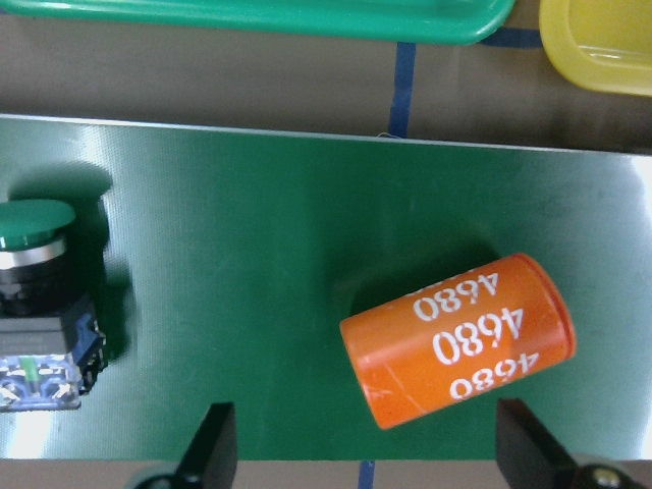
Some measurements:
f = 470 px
Q: How far off is the green button near (31, 223) from the hand's fingertips?
(a) 135 mm
(b) 294 mm
A: (a)
